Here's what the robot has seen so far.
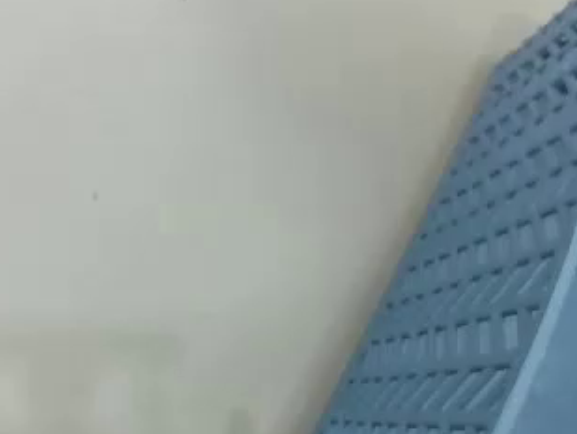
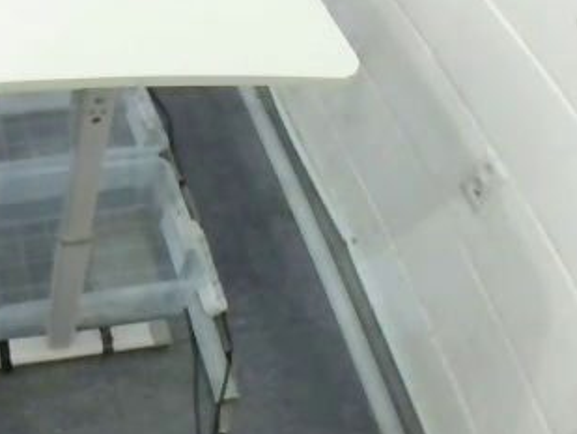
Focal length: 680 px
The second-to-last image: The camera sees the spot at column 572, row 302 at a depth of 311 mm.
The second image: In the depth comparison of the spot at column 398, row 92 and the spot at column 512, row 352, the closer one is the spot at column 512, row 352.
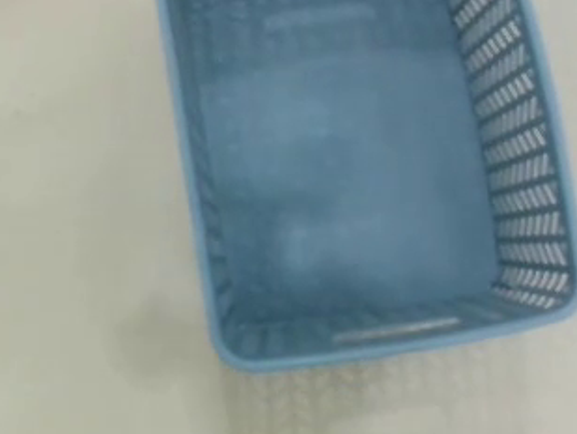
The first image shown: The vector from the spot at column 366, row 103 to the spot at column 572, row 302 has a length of 137 mm.
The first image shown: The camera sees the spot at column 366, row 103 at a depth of 299 mm.
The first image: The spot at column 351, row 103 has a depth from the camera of 296 mm.
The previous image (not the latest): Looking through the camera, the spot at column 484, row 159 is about 1299 mm away.
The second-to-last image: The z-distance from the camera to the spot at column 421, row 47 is 1432 mm.
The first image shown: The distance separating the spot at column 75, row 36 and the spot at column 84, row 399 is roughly 144 mm.
